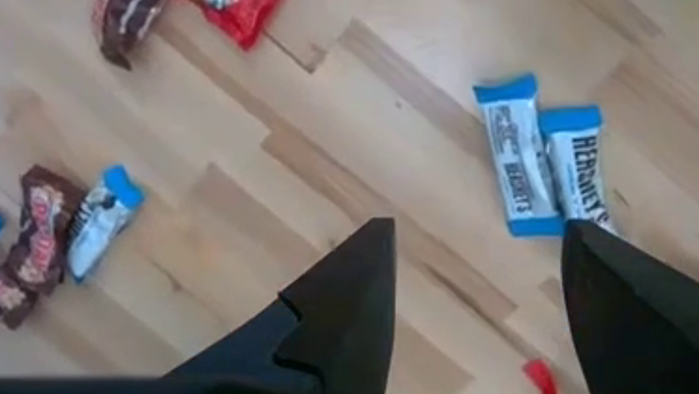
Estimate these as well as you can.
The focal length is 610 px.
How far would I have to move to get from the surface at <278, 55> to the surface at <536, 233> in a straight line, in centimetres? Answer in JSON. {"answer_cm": 18.3}
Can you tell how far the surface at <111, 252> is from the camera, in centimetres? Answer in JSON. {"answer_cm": 44.7}
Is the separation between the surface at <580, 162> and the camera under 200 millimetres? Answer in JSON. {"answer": false}
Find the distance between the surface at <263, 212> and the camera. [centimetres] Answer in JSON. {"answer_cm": 40.1}
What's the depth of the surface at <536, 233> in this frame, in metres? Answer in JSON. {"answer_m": 0.341}
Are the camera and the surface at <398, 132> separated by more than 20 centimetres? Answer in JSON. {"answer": true}
